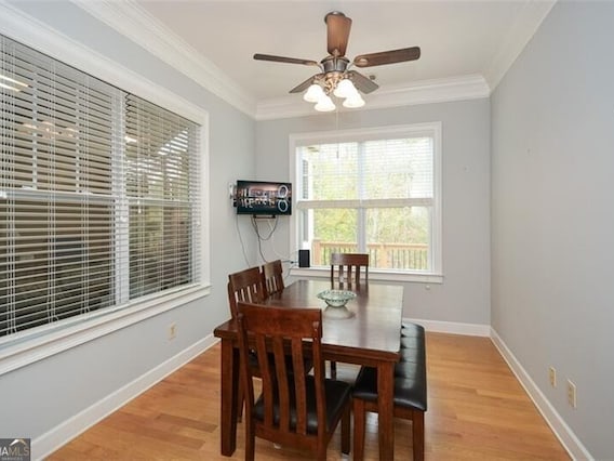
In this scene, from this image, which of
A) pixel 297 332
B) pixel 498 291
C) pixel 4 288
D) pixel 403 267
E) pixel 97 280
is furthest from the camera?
pixel 403 267

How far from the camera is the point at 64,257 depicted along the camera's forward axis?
1.95 meters

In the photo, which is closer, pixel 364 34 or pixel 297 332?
pixel 297 332

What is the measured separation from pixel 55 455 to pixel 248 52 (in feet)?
10.8

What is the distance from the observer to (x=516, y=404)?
221 cm

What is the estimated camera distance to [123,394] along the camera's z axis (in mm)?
2281

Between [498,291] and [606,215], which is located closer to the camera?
[606,215]

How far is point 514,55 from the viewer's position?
8.72 ft

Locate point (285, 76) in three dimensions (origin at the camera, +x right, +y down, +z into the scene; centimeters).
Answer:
(-23, -169, 341)

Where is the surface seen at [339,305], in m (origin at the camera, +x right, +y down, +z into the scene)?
(0.22, 0.50, 2.08)

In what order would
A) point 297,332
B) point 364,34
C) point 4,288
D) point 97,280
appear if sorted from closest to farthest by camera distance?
point 297,332
point 4,288
point 97,280
point 364,34

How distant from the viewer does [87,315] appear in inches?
81.8

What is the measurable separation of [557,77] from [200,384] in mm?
3372

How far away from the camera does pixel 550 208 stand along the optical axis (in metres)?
2.02

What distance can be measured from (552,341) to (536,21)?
221 centimetres

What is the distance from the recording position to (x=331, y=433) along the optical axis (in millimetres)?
1430

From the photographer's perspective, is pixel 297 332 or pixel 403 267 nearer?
pixel 297 332

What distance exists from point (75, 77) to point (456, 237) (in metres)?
3.74

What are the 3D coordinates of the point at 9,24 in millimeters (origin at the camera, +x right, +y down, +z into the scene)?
(-1553, -1074, 1633)

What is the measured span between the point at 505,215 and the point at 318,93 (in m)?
2.11

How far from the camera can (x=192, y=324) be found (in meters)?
3.07

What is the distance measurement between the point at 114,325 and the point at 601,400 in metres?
2.91

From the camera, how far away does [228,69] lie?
3265 mm
